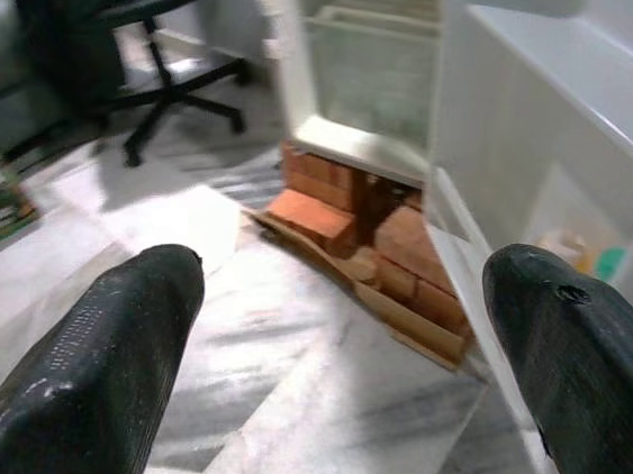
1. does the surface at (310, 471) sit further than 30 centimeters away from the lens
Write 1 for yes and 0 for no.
1
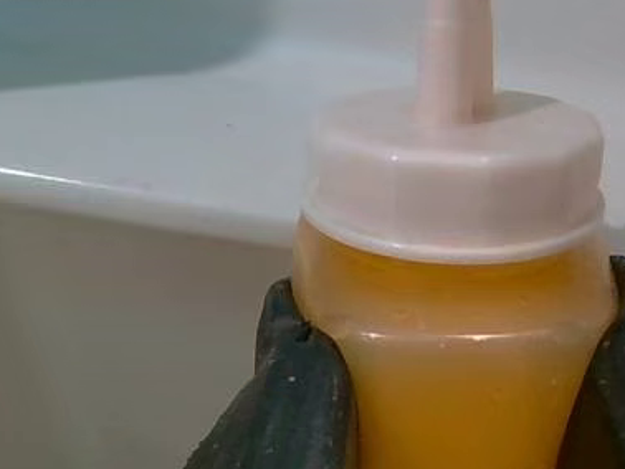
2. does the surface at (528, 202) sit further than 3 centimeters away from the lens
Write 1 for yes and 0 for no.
1
